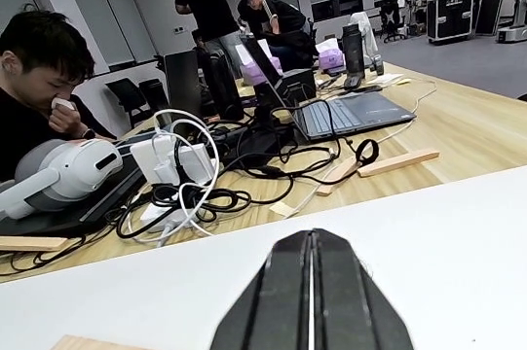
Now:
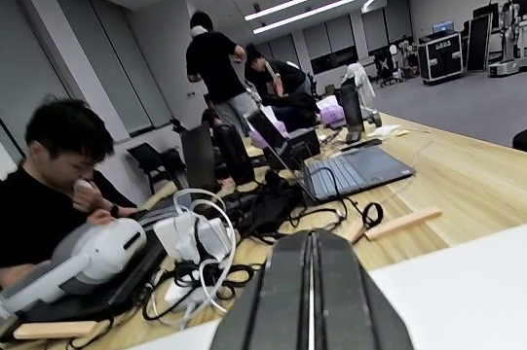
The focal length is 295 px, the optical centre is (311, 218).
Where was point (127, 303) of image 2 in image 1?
[100, 223]
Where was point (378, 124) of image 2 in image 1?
[380, 73]
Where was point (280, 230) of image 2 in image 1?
[268, 164]
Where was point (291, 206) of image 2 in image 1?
[282, 143]
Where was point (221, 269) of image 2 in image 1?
[202, 193]
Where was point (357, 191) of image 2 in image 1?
[352, 132]
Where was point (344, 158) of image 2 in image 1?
[341, 102]
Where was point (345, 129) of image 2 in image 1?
[344, 75]
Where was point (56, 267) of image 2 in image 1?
[22, 181]
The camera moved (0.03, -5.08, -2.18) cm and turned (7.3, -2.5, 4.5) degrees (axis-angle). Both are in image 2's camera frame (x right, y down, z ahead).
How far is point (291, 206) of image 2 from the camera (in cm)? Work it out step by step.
In image 1: (282, 143)
Lens distortion: small
Without the rotation = (282, 143) rotated by (-7.3, 2.5, -4.5) degrees = (291, 184)
Parallax in y = 184 - 206 = -22 px
Pixels from centre = 184 - 218 = -34 px
Depth = (focal length * move down - pixels from centre * move ahead) / parallax = (295 * (-5.08) - (-34) * (-2.18)) / (-22) = (-1498.6 - 74.12) / (-22) = -1572.72 / (-22) = 71.5 cm
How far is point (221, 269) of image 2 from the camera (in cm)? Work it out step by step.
In image 1: (202, 193)
Lens distortion: small
Without the rotation = (202, 193) rotated by (-7.3, 2.5, -4.5) degrees = (216, 239)
Parallax in y = 239 - 269 = -30 px
Pixels from centre = 239 - 218 = 21 px
Depth = (focal length * move down - pixels from centre * move ahead) / parallax = (295 * (-5.08) - 21 * (-2.18)) / (-30) = (-1498.6 - (-45.78)) / (-30) = -1452.82 / (-30) = 48.4 cm
